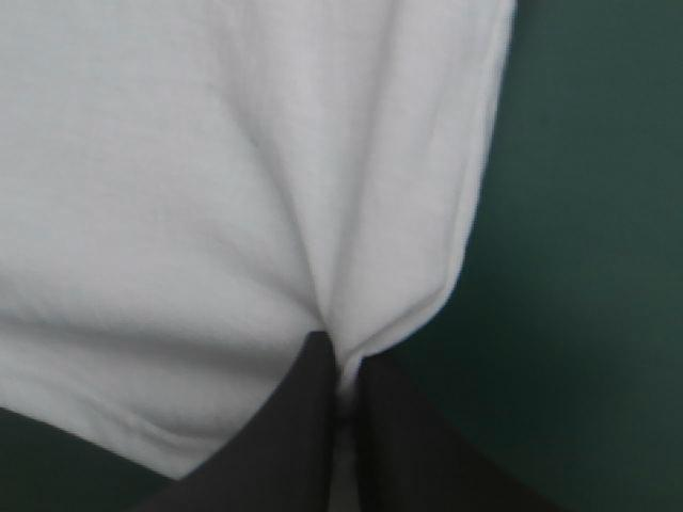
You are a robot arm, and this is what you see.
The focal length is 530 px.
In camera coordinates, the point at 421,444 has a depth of 7.5 cm.
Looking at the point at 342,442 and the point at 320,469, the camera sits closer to the point at 320,469.
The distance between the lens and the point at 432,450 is 7.4 cm.
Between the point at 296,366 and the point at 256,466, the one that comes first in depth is the point at 256,466.
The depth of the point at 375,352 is 10.6 cm.
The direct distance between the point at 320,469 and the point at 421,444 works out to 1.6 cm.
